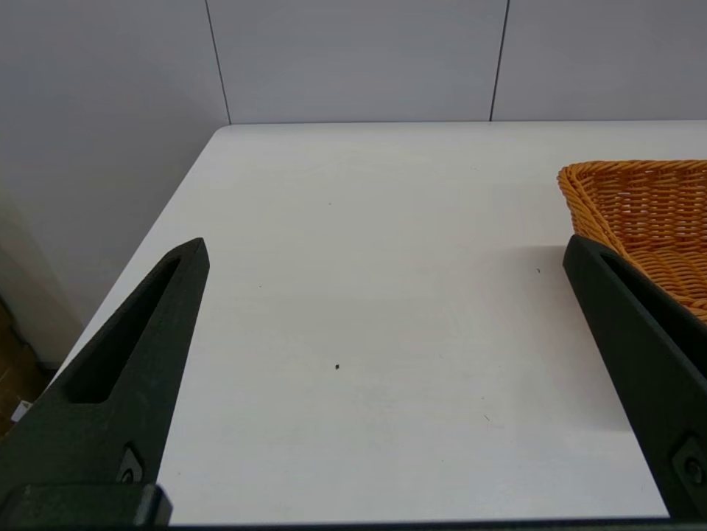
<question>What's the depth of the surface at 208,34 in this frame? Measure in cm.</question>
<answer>It's 66.0 cm away.</answer>
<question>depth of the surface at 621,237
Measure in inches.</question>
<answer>Looks like 17.5 in.</answer>
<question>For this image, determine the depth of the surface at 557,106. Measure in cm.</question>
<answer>The camera is 70.4 cm from the surface at 557,106.</answer>
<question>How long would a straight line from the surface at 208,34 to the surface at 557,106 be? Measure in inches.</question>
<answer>20.2 in or so.</answer>
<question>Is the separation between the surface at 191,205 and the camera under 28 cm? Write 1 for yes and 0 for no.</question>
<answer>0</answer>
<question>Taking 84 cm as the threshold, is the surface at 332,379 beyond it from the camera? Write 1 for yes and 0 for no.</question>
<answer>0</answer>
